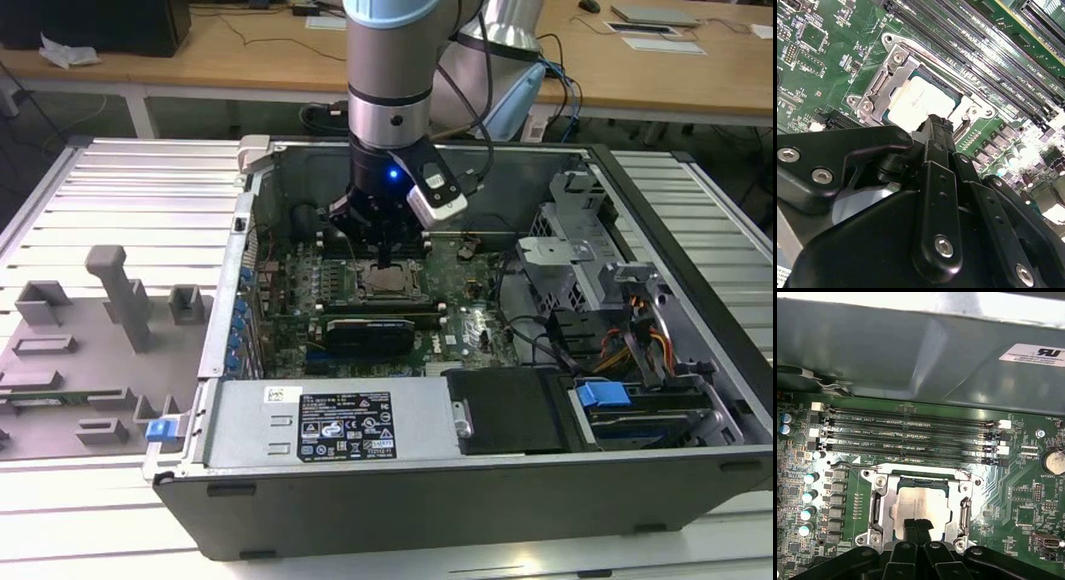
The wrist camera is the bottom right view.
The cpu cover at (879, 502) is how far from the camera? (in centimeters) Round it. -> 19
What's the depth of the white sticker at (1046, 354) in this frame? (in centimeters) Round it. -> 10
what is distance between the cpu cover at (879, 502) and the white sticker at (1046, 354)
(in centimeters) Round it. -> 15
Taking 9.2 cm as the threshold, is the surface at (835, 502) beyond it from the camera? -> yes
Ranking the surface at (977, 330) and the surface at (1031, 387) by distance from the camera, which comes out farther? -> surface at (1031, 387)
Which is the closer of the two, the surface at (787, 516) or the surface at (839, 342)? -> surface at (839, 342)
